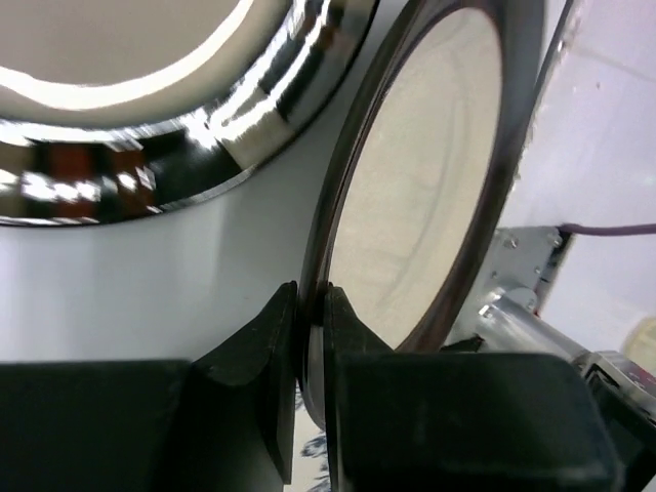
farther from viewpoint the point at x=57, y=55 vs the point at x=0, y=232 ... the point at x=0, y=232
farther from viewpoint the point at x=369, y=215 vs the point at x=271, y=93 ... the point at x=369, y=215
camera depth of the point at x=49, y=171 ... 135 millimeters
